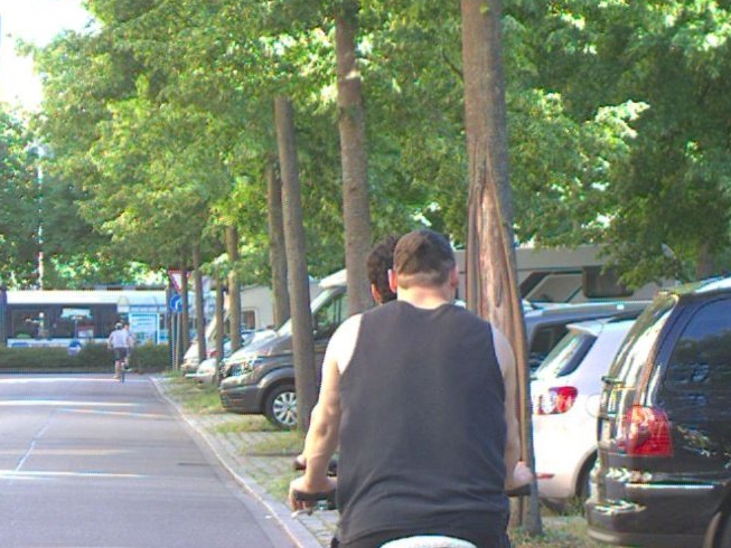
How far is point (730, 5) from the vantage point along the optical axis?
137 ft

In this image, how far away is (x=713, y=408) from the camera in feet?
64.8

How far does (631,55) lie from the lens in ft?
141

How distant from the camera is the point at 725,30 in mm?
41321
